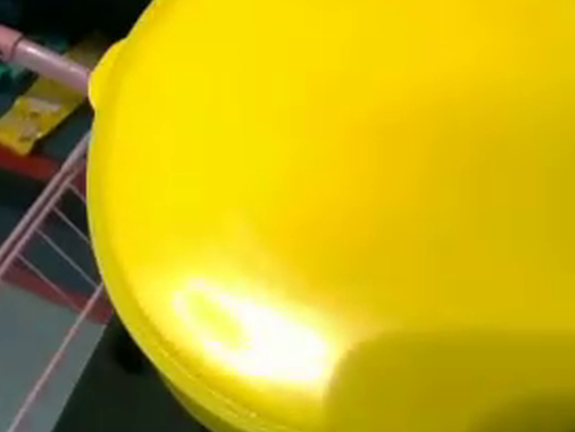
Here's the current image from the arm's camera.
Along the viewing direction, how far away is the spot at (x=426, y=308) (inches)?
Approximately 2.5 in.

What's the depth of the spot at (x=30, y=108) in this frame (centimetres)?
About 119.1 cm from the camera.

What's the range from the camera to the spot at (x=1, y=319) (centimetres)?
Looks like 176.1 cm.

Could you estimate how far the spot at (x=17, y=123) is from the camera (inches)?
I'd estimate 46.4 in.

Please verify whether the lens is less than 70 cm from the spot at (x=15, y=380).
no

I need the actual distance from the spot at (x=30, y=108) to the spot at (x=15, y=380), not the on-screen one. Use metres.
Straight line: 0.776 m.

